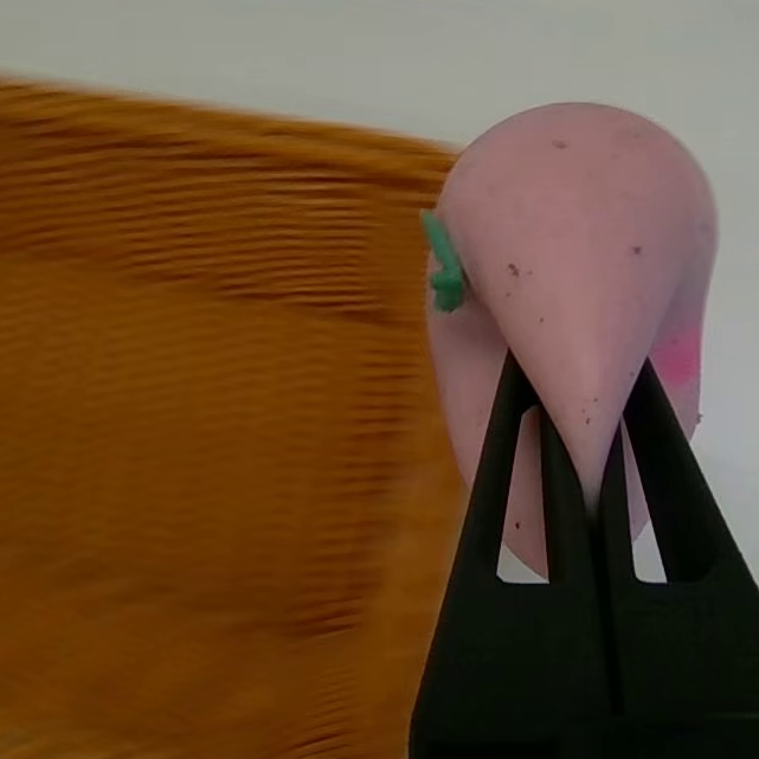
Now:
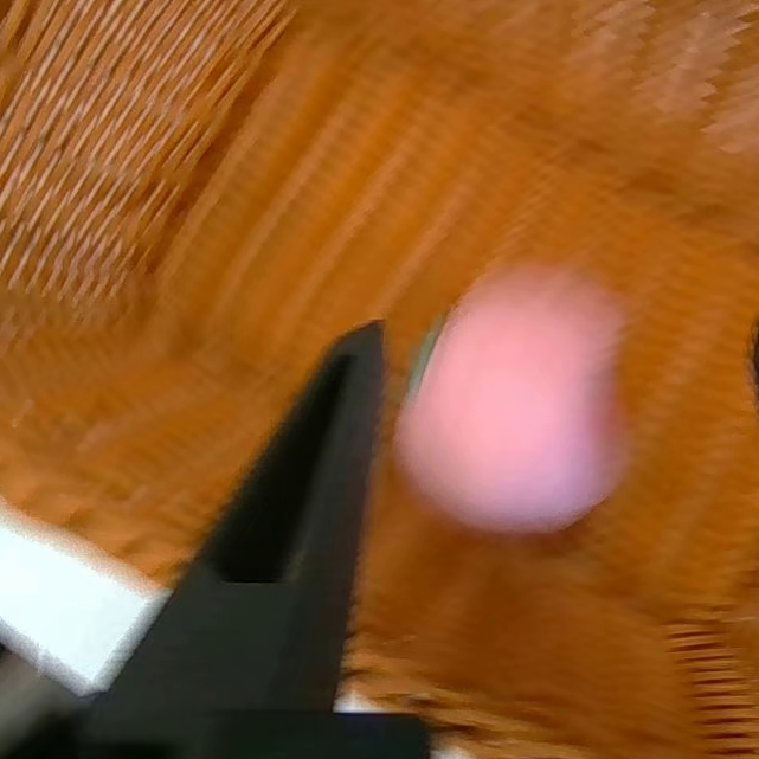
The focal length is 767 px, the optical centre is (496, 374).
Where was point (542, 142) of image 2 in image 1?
[145, 269]
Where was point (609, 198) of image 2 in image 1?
[213, 298]
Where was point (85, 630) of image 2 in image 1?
out of view
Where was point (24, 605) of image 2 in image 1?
out of view
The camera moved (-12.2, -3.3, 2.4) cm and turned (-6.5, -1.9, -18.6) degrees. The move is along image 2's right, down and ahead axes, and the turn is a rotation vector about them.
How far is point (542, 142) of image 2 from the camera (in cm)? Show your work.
Match in image 1: (145, 269)
Lens distortion: small
Without the rotation = (145, 269) rotated by (6.5, 1.9, 18.6) degrees = (231, 77)
Parallax in x = 231 − 542 = -311 px
Pixels from centre = 231 − 496 = -265 px
Depth = (focal length × move right − pixels from centre × move ahead) ÷ parallax = (767 × (-12.2) − (-265) × 2.4) ÷ (-311) = (-9357.4 − (-636)) ÷ (-311) = -8721.4 ÷ (-311) = 28.0 cm
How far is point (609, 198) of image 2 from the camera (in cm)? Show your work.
Match in image 1: (213, 298)
Lens distortion: small
Without the rotation = (213, 298) rotated by (6.5, 1.9, 18.6) degrees = (288, 127)
Parallax in x = 288 − 609 = -321 px
Pixels from centre = 288 − 496 = -208 px
Depth = (focal length × move right − pixels from centre × move ahead) ÷ parallax = (767 × (-12.2) − (-208) × 2.4) ÷ (-321) = (-9357.4 − (-499.2)) ÷ (-321) = -8858.2 ÷ (-321) = 27.6 cm
